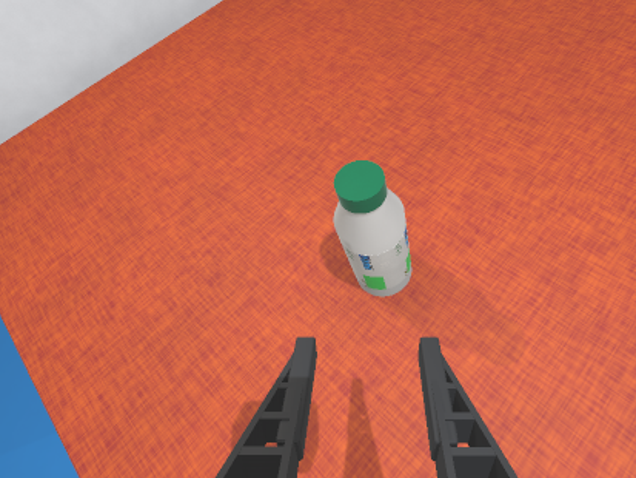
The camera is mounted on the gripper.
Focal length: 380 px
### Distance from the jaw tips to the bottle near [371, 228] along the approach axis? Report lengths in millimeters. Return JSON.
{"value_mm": 112}

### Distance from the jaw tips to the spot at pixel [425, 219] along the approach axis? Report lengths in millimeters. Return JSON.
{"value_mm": 209}

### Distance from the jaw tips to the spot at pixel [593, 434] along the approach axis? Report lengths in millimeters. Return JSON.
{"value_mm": 48}

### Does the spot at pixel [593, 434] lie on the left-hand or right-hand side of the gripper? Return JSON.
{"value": "right"}

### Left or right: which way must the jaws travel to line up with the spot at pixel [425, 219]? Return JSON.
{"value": "right"}

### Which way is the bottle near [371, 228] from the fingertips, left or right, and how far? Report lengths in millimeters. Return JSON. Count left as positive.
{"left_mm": -2}

